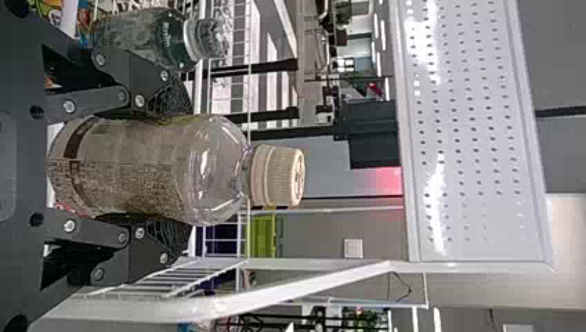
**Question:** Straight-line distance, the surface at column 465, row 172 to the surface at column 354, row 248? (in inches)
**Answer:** About 66.0 inches

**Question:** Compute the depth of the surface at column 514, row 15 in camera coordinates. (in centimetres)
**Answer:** About 46.7 centimetres

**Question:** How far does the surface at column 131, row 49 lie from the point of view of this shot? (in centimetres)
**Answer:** About 30.2 centimetres

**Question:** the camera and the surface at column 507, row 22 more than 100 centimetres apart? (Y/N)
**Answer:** N

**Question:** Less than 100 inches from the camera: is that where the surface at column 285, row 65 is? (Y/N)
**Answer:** Y

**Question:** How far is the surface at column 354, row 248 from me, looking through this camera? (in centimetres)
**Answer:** About 201.4 centimetres

